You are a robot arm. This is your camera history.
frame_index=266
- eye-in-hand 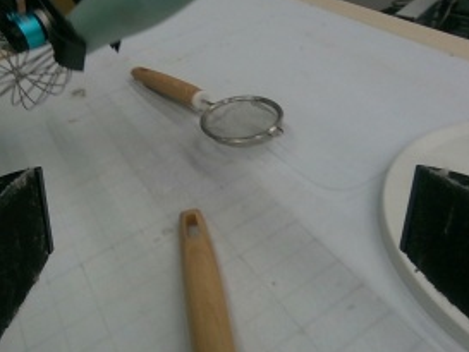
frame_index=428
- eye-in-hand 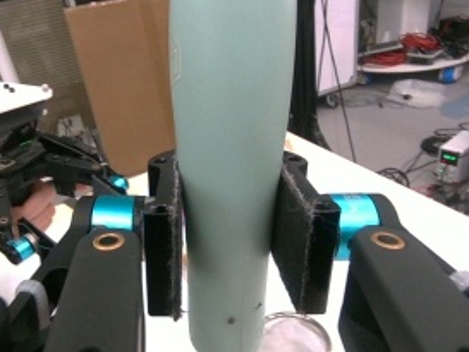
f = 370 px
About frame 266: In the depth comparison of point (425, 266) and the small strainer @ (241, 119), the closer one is point (425, 266).
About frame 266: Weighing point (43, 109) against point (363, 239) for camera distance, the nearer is point (363, 239).
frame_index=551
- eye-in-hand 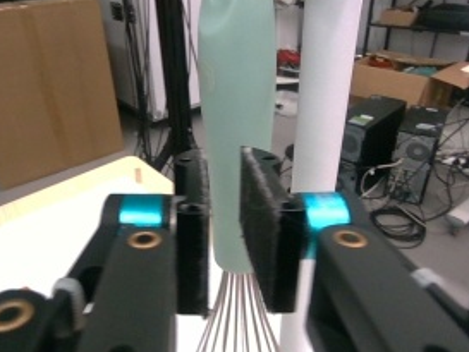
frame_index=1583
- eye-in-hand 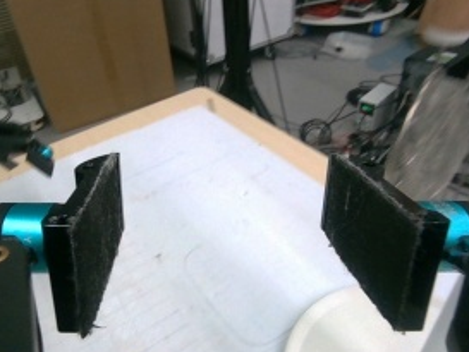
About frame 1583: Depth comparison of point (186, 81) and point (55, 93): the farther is point (186, 81).
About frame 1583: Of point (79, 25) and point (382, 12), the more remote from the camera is point (382, 12).
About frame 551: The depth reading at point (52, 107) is 186.1 cm.
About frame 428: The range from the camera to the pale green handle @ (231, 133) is 8.3 cm.
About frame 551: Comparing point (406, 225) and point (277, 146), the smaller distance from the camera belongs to point (406, 225).
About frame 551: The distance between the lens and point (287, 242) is 8.6 cm.
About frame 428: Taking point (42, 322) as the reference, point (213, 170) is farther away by 2.2 cm.
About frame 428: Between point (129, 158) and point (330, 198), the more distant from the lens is point (129, 158).
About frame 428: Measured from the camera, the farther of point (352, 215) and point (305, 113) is point (305, 113).
